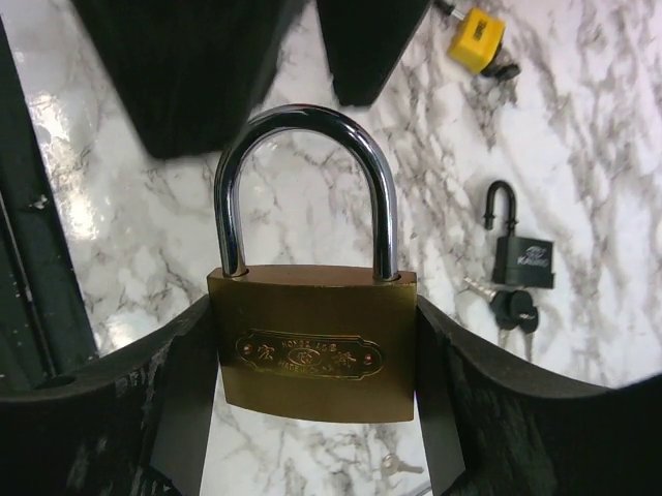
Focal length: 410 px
- lens-to-spot at pixel <32, 141> distance: 11 inches
- 3D distance between the spot at pixel <359, 219> and the spot at pixel <597, 118>: 12 inches
- the spot at pixel <359, 219> distance from lens: 14 inches
- the spot at pixel <208, 199> distance to camera: 13 inches
- nearest pick (the spot at pixel <597, 118>, the spot at pixel <106, 133>): the spot at pixel <106, 133>
- point-to-point distance the spot at pixel <32, 141>–the spot at pixel <433, 378>: 13 inches
- depth reading for the spot at pixel <433, 378>: 4 inches
